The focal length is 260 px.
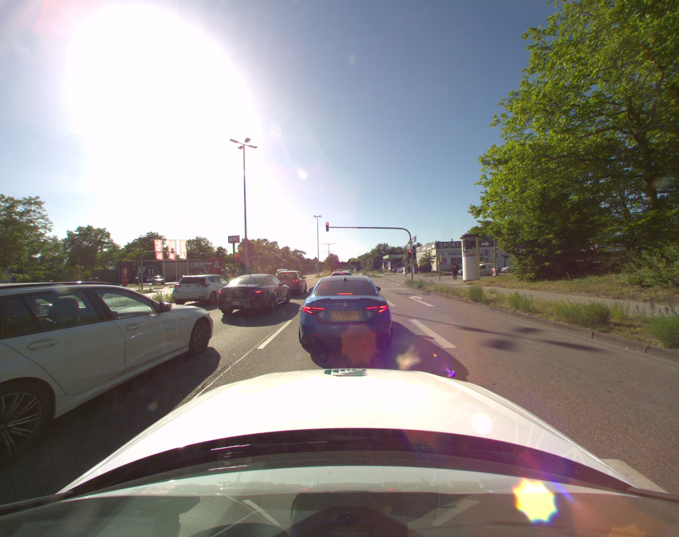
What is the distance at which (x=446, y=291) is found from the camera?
1443 cm

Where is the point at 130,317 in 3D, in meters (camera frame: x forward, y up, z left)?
(3.45, -0.63, 2.73)

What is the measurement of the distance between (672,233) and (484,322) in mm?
8320

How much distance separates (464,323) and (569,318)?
239cm

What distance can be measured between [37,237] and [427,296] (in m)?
31.1

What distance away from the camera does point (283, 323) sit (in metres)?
7.74

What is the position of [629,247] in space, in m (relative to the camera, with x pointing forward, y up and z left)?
(10.09, 0.80, -11.33)

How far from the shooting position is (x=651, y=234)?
9.60 meters

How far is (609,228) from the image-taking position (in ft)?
36.0

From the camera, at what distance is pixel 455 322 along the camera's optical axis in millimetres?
7457

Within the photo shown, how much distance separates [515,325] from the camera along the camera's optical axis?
705cm

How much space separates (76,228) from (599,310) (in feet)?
361

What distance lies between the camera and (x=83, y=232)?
7566 centimetres

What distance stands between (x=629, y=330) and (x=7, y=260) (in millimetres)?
34667

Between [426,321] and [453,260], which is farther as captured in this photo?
[453,260]

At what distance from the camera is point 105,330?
305 cm

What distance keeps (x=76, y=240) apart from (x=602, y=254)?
4192 inches

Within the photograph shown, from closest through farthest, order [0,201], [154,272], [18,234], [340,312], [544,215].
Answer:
[340,312] → [544,215] → [0,201] → [18,234] → [154,272]

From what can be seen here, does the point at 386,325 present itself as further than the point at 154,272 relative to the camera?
No

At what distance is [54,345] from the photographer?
2.53 metres

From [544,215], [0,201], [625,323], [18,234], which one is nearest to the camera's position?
[625,323]

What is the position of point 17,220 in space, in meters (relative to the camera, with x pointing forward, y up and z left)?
(21.20, 3.79, 25.77)

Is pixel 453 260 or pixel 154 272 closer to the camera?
pixel 453 260
